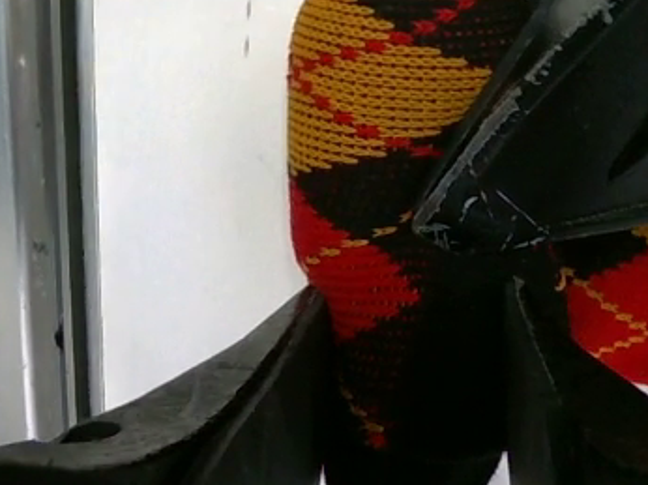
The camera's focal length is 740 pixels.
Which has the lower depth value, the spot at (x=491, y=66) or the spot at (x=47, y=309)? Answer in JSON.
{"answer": "spot at (x=491, y=66)"}
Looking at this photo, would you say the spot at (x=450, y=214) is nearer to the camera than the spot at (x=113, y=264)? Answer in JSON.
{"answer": true}
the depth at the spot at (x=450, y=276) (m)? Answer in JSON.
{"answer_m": 0.133}
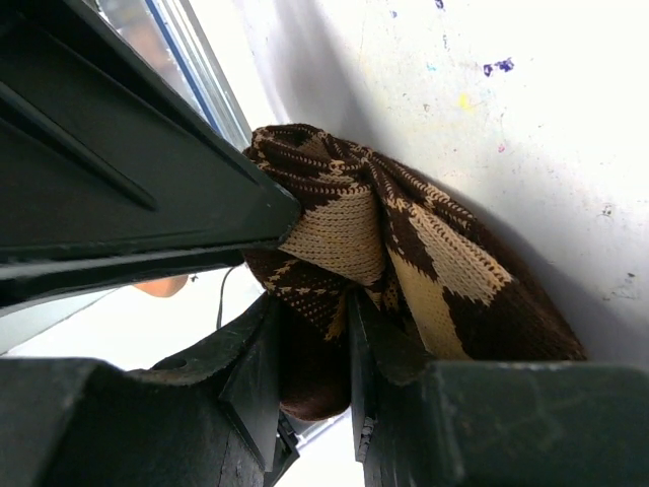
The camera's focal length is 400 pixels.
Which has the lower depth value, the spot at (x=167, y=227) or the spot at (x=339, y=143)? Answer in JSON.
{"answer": "spot at (x=167, y=227)"}
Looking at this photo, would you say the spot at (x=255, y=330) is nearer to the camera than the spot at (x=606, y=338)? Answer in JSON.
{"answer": false}
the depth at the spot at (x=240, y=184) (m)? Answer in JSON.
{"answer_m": 0.099}
